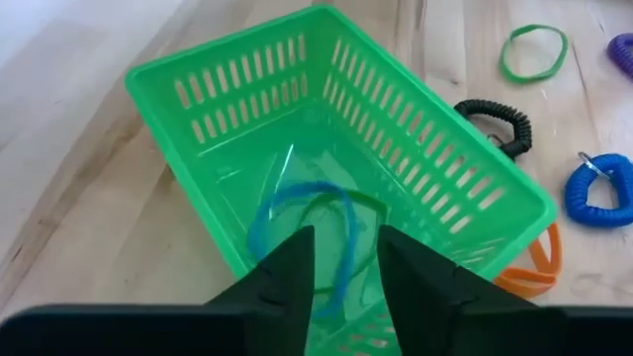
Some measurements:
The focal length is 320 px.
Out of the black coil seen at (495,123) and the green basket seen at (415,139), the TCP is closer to the green basket.
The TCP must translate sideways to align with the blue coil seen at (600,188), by 164 mm to the right.
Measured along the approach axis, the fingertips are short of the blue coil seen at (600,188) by 87 mm.
